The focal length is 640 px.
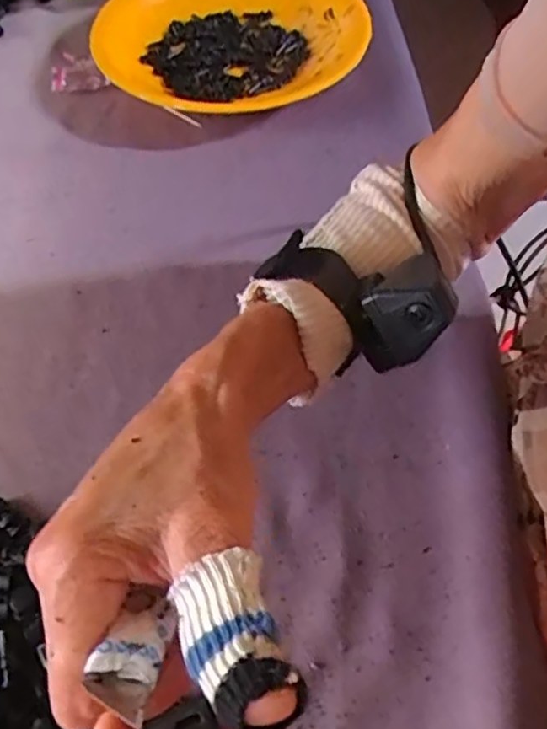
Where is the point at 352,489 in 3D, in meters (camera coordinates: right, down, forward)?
(0.044, 0.070, 0.366)

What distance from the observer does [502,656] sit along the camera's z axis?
0.987 feet

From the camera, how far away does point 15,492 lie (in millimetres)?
361

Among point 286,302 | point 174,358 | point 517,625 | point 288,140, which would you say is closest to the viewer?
point 286,302

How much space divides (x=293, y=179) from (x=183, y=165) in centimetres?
9.1

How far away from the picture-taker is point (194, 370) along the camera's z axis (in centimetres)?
23.3

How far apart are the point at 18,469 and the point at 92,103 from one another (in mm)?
348

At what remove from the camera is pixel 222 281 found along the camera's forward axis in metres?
0.445

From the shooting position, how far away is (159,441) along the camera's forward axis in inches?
8.09

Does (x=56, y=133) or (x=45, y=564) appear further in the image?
(x=56, y=133)

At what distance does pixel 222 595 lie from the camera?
0.175m

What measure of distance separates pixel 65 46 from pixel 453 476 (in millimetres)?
545

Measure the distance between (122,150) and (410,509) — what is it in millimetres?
367

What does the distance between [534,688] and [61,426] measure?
28.1 cm

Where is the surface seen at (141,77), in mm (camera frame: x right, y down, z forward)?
(-122, -266, 567)

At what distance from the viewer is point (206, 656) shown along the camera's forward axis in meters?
0.167

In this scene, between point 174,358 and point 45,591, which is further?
point 174,358

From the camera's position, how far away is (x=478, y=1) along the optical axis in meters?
1.545

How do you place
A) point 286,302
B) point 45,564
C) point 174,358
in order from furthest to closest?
point 174,358 → point 286,302 → point 45,564

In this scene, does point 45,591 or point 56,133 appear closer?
point 45,591

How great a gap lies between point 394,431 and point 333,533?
2.88 inches

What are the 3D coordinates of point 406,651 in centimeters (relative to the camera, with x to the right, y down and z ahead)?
(6.4, 13.9, 32.2)

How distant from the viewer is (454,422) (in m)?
0.384
